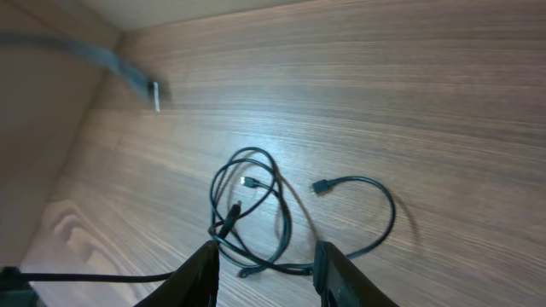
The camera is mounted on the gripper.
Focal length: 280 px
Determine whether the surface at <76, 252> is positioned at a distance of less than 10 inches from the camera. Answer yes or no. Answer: no
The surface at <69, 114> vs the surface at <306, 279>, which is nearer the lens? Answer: the surface at <306, 279>
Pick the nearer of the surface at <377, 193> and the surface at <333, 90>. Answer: the surface at <377, 193>
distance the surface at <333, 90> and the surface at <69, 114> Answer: 32.3 inches
